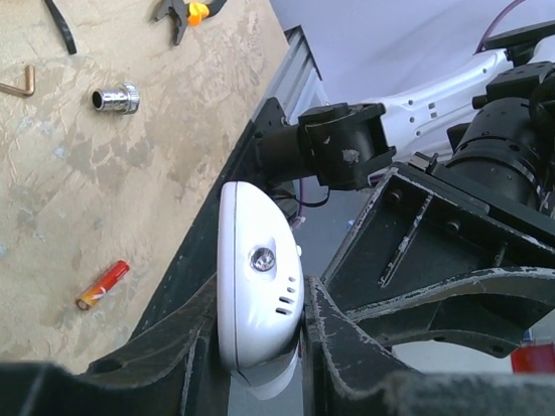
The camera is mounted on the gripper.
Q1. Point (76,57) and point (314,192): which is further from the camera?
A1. Point (314,192)

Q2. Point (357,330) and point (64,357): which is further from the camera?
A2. Point (64,357)

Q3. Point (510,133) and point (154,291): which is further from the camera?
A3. Point (154,291)

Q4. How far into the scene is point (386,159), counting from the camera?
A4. 0.456 m

